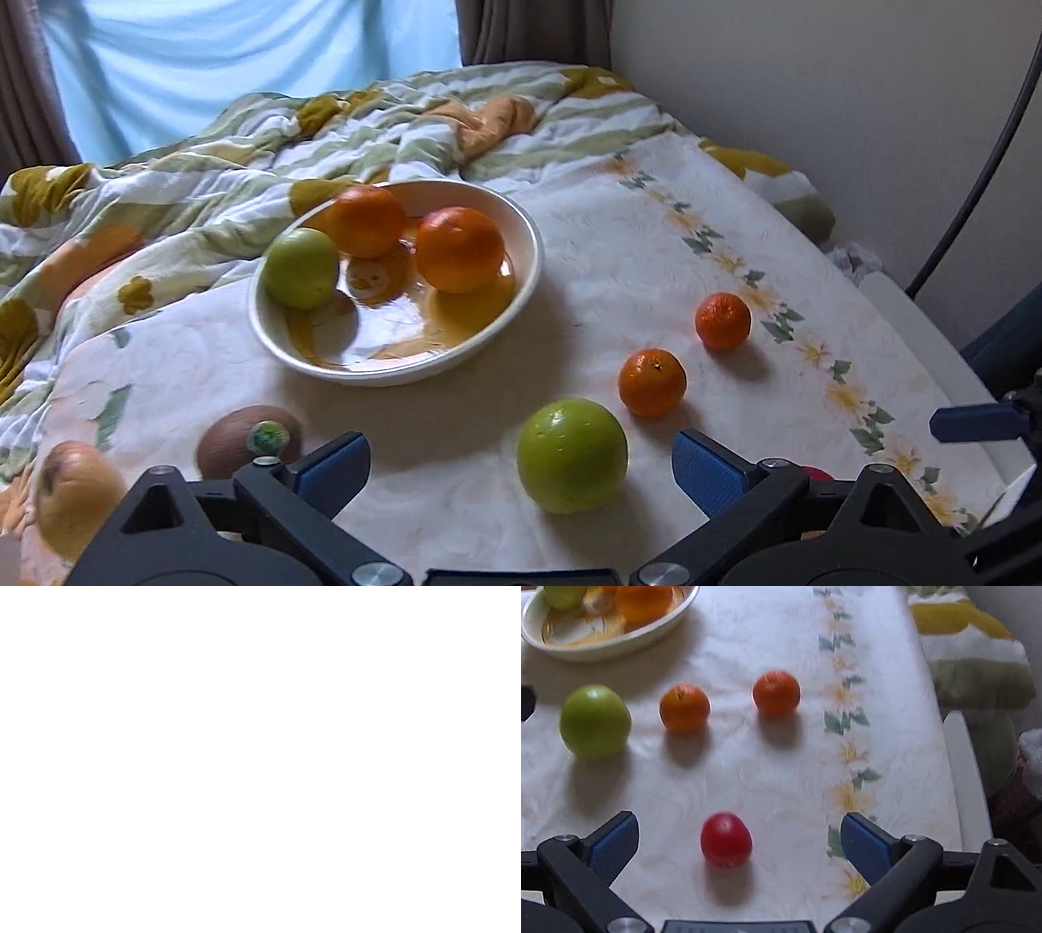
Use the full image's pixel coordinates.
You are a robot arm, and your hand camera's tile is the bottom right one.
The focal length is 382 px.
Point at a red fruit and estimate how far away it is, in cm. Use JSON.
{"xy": [726, 840], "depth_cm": 20.8}
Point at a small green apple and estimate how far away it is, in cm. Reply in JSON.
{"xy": [565, 586], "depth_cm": 36.3}
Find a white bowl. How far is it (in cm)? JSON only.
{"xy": [676, 615], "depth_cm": 32.9}
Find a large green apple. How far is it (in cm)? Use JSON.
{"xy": [595, 721], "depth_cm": 24.2}
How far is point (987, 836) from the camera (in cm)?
18.1
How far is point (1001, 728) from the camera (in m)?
0.536
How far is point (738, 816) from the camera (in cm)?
24.1
